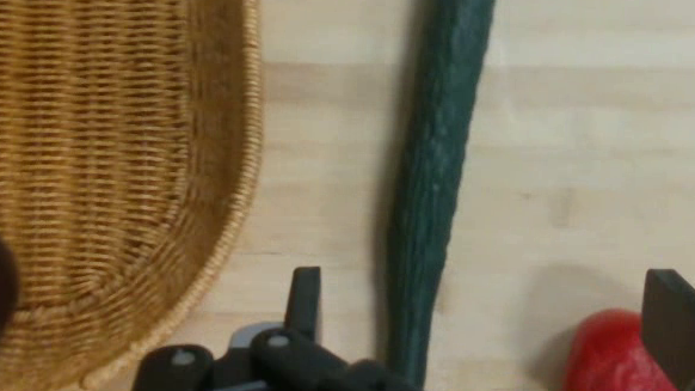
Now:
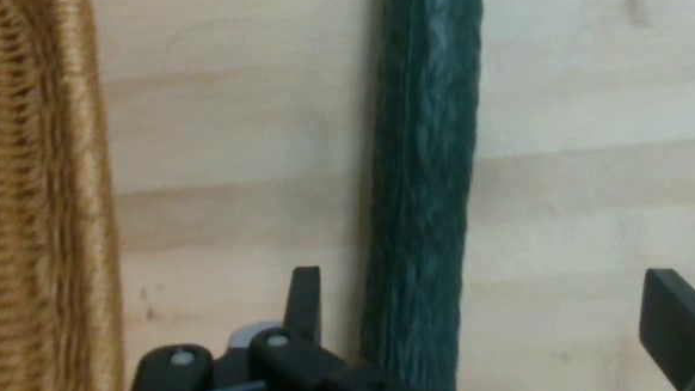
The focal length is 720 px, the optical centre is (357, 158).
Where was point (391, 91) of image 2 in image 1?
[435, 7]
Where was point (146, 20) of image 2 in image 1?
out of view
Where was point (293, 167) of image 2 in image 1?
[359, 57]
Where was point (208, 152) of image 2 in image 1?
[301, 40]
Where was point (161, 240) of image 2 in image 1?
[264, 95]
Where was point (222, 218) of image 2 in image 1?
[307, 85]
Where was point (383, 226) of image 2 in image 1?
[422, 93]
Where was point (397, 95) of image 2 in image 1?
[440, 9]
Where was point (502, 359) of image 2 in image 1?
[488, 196]
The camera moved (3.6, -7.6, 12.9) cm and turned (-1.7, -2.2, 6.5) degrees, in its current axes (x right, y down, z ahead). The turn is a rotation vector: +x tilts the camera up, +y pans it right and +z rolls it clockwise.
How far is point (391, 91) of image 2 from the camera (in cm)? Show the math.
In image 1: (435, 7)
Lens distortion: small
With the camera's turn undone = (435, 7) rotated by (1.7, 2.2, -6.5) degrees = (445, -26)
Parallax in y = -26 - 91 = -117 px
Pixels from centre = -26 - 158 = -184 px
Depth = (focal length * move down - pixels from centre * move ahead) / parallax = (720 * (-7.6) - (-184) * 12.9) / (-117) = (-5472 - (-2373.6)) / (-117) = -3098.4 / (-117) = 26.5 cm
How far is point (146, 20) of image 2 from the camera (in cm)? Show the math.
In image 1: out of view, so can't triangulate
Estimated depth ≈ 30.8 cm
